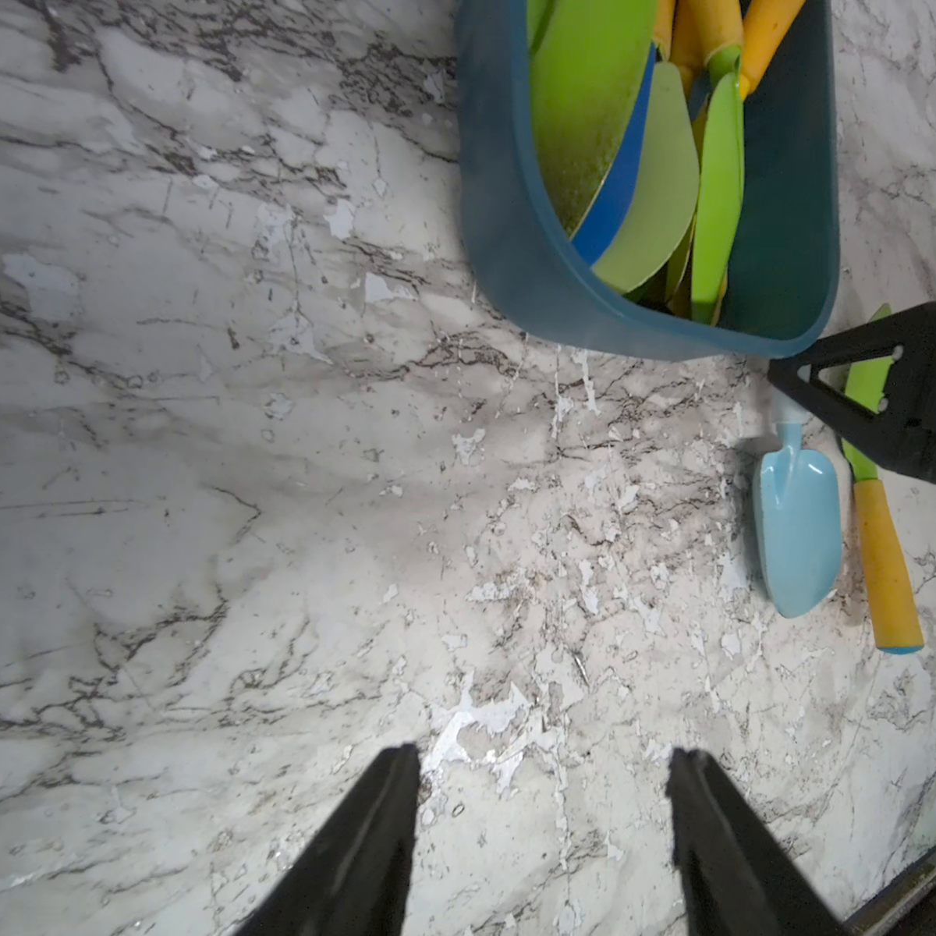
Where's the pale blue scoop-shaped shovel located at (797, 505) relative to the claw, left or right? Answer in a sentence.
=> To center on the pale blue scoop-shaped shovel located at (797, 505), the arm must translate right.
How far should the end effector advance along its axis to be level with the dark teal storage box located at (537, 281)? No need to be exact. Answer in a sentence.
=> The forward distance from the fingertips along the gripper's pointing direction to the dark teal storage box located at (537, 281) is 0.11 metres.
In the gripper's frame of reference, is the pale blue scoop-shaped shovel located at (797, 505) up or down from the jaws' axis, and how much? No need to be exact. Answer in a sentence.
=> For the arm to point straight at the pale blue scoop-shaped shovel located at (797, 505), its up/down shift in the gripper frame is 0.06 metres down.
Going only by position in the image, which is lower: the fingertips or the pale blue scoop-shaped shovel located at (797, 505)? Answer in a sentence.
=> The fingertips are lower in the image.
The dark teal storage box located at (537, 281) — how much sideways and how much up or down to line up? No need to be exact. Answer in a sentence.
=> Depth aside, aligning with the dark teal storage box located at (537, 281) needs a move of 0.00 metres to the left and 0.06 metres up.
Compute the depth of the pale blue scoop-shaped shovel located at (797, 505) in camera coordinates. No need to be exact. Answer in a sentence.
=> From the lens, the pale blue scoop-shaped shovel located at (797, 505) is about 0.30 metres away.
